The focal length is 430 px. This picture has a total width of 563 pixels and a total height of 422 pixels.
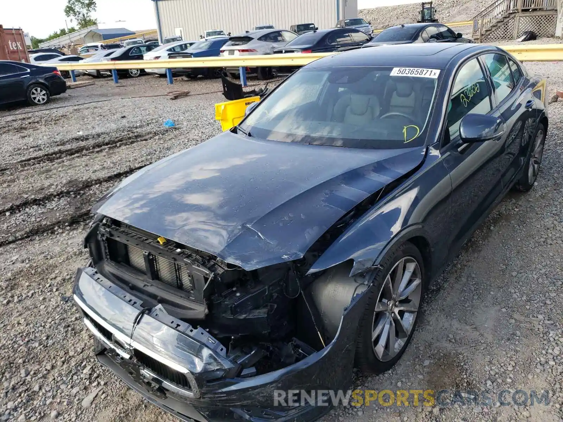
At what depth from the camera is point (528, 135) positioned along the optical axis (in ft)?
14.0

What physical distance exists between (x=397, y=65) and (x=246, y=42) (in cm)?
1317

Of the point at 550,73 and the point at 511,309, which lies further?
the point at 550,73

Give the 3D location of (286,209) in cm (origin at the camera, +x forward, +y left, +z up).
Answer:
(229, -3, 1)

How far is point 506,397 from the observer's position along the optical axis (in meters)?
2.40

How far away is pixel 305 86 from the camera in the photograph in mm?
3771

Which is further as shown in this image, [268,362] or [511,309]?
[511,309]

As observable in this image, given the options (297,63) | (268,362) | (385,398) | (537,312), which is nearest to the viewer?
(268,362)

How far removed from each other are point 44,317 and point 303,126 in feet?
8.19

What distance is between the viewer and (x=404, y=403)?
7.95 ft

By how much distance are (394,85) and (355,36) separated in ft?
41.4

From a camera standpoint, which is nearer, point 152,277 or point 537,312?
point 152,277

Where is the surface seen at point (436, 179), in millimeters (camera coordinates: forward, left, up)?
(2744, -984, 203)

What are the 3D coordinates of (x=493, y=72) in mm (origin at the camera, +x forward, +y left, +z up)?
(3840, -1888, 1233)

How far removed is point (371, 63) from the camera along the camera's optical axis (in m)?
3.53

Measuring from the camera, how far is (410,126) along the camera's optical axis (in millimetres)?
3006

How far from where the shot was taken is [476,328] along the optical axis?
293 centimetres

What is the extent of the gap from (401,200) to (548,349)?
1367 mm

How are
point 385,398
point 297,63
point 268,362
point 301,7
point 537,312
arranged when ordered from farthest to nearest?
point 301,7, point 297,63, point 537,312, point 385,398, point 268,362

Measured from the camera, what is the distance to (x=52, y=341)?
3070 millimetres

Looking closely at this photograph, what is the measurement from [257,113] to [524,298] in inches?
103

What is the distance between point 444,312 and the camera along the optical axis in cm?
311

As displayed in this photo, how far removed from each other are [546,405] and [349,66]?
2.75 metres
